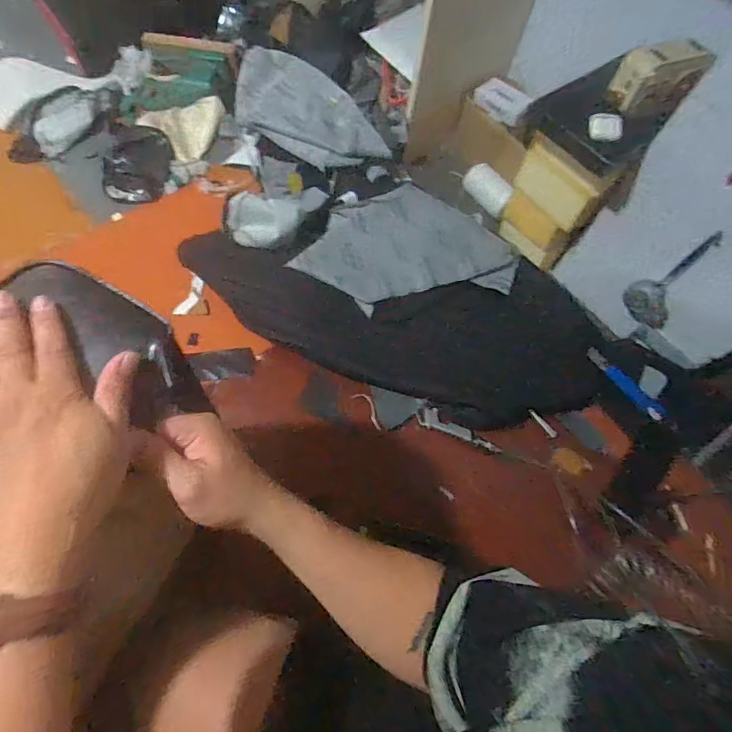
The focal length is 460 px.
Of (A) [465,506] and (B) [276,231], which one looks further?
(B) [276,231]

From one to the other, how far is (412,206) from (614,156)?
0.38 metres

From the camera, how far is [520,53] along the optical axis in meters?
1.03

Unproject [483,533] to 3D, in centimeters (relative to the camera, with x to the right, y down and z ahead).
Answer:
(19.4, 28.0, 79.5)

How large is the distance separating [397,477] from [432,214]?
55.0 centimetres

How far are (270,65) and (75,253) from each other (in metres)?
0.62

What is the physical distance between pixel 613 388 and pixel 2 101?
5.216ft

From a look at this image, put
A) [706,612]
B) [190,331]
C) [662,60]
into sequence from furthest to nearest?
[190,331], [706,612], [662,60]

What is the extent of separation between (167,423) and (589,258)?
2.890 feet

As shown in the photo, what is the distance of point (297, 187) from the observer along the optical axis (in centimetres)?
102.4

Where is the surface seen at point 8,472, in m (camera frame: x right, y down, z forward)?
(-0.208, 0.062, 0.253)

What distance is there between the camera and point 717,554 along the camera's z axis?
2.854ft

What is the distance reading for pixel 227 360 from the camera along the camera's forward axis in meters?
0.87

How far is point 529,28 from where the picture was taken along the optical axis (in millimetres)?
981

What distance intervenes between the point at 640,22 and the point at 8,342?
102.0cm

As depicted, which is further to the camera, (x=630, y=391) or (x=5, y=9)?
(x=5, y=9)

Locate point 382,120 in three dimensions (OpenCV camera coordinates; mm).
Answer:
(36, -577, 1052)

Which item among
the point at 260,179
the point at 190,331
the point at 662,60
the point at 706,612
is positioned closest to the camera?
the point at 662,60

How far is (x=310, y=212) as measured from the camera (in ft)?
3.19

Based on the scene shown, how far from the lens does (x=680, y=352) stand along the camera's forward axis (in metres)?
0.92

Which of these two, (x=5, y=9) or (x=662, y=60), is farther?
(x=5, y=9)

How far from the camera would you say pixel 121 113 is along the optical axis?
3.613 feet

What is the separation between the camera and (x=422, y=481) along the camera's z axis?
2.750 feet
